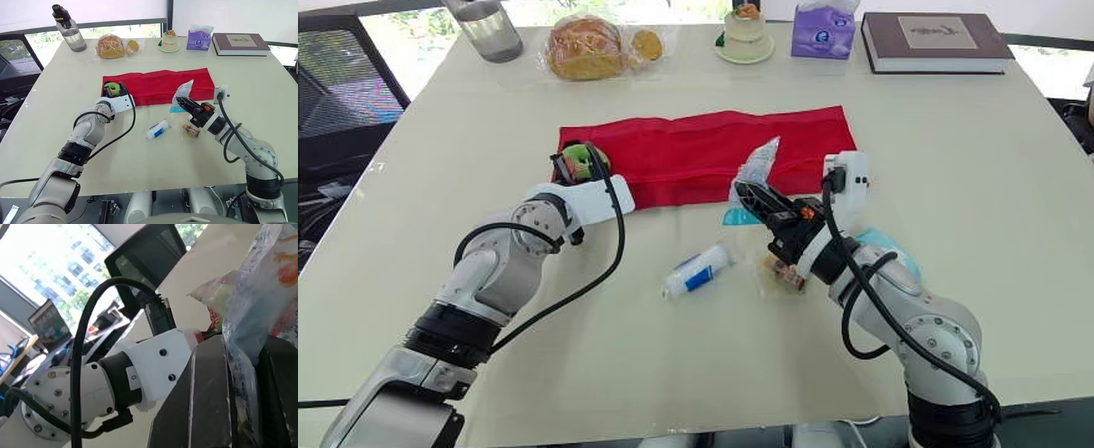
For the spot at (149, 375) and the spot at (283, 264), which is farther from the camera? spot at (149, 375)
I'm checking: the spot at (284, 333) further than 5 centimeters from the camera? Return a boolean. true
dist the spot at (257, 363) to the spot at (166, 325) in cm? 21.8
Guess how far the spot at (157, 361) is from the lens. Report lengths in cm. 27.7
